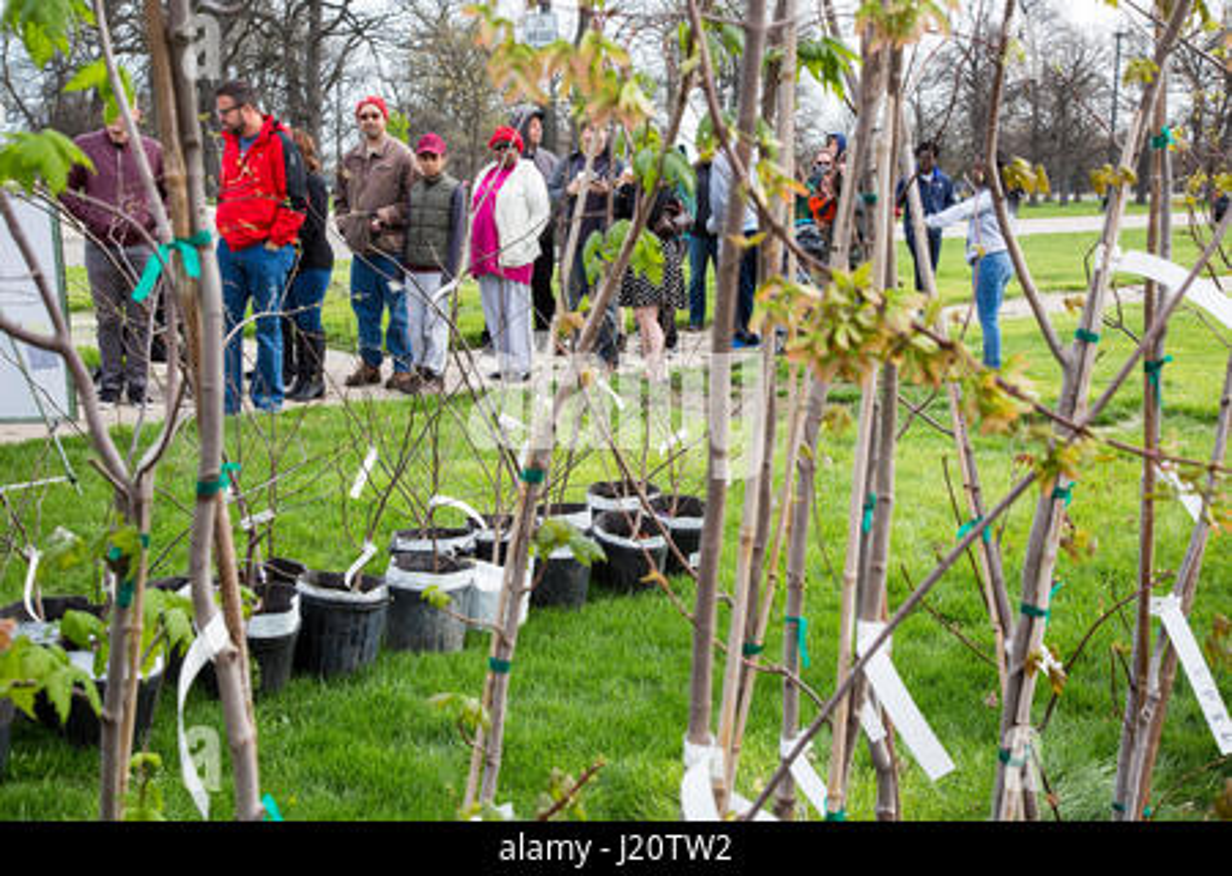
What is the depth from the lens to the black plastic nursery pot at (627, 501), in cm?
485.5
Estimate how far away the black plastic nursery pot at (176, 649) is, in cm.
335.9
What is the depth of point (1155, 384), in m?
1.926
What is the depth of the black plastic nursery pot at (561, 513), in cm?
471.3
